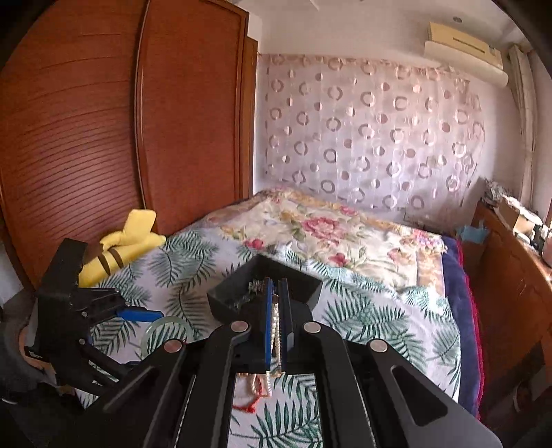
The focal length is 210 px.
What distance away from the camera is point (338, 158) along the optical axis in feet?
6.345

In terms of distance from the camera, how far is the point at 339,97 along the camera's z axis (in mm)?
1652

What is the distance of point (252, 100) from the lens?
6.477 ft

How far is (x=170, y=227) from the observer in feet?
3.448

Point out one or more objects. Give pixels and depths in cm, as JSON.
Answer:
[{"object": "yellow plush toy", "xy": [121, 245], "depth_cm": 59.5}, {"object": "circle-pattern curtain", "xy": [362, 138], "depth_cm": 173.0}, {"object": "floral bedspread", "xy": [311, 227], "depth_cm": 117.4}]

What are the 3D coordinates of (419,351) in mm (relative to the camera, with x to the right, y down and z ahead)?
(229, 190, 240)

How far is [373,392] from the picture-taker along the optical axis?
0.162 feet

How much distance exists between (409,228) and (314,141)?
1.284 metres

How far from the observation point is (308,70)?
1647mm

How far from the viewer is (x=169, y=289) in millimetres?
360

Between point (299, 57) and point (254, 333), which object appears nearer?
point (254, 333)

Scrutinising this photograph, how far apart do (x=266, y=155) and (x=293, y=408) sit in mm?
2377

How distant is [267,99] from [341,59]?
0.913m

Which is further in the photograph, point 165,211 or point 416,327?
point 165,211

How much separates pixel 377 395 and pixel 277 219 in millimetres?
1198

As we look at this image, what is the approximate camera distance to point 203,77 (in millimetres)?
882

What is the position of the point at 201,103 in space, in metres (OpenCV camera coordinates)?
(-0.402, -0.704, 0.955)

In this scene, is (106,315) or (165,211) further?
(165,211)
